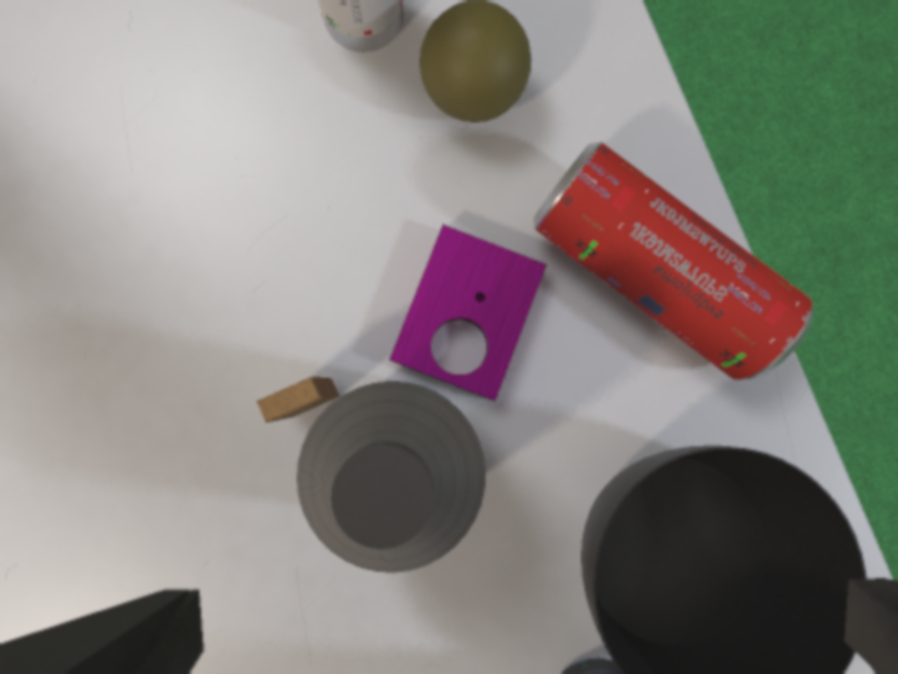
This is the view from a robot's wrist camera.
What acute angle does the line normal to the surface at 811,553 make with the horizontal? 10°
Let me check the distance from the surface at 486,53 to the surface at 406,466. 0.201 meters
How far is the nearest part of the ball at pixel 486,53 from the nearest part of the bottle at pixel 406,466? 0.136 meters
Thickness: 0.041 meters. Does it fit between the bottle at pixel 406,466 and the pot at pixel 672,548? yes
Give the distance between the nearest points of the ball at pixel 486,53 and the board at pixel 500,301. 0.053 meters
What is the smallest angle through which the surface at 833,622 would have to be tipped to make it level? 85°
